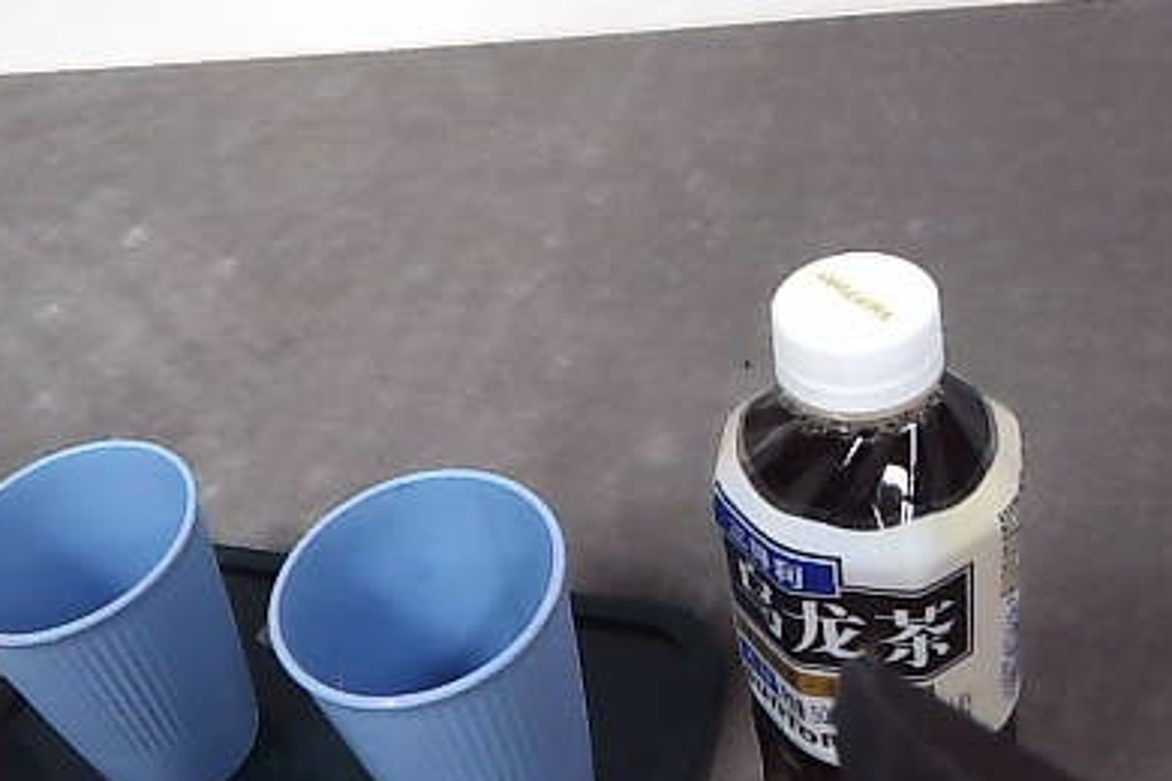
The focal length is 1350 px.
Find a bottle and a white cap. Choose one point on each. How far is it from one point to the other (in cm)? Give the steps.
Bottle: pixel (869, 476), depth ≈ 25.7 cm
White cap: pixel (857, 316), depth ≈ 25.1 cm
Gap in the image plane ≈ 3.0 cm
Depth gap = 25.7 - 25.1 = 0.6 cm
Straight-line distance = sqrt(gap in the image plane^2 + depth gap^2) = sqrt(3.0^2 + 0.6^2) = 3.1 cm
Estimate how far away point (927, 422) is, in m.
0.259
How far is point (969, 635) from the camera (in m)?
0.269
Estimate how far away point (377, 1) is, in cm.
82.8
